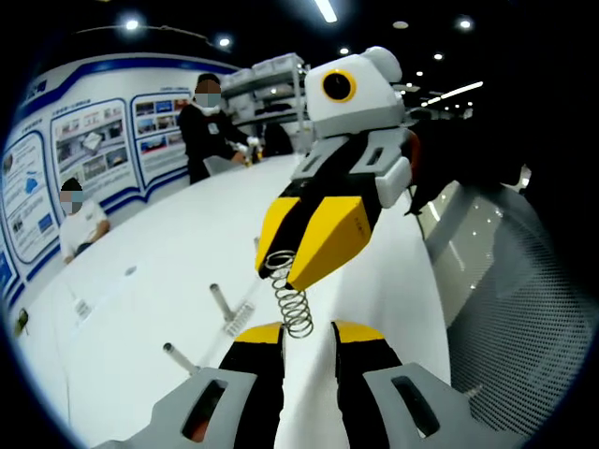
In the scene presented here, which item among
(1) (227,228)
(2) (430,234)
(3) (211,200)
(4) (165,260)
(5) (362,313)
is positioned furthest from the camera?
(3) (211,200)

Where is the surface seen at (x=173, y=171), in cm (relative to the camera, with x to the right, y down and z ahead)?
(-161.1, -71.8, 199.7)

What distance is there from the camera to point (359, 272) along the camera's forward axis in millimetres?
283

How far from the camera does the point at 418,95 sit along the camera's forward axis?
389.0 centimetres

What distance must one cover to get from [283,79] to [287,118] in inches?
23.23

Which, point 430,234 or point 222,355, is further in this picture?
point 430,234

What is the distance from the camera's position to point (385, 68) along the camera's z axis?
0.356 feet

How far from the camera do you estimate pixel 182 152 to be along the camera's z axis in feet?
6.80

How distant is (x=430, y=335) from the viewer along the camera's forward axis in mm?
166

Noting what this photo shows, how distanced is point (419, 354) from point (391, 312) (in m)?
0.07

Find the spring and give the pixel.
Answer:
(291,297)

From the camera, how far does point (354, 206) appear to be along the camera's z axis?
0.08m

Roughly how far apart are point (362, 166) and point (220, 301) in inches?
8.08

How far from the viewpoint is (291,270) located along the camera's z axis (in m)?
0.08

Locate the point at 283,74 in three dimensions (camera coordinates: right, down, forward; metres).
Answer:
(-0.257, -1.920, 1.892)

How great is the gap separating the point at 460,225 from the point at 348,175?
288 mm

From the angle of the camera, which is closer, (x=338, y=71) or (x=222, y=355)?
(x=338, y=71)

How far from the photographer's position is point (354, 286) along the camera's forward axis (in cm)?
25.9
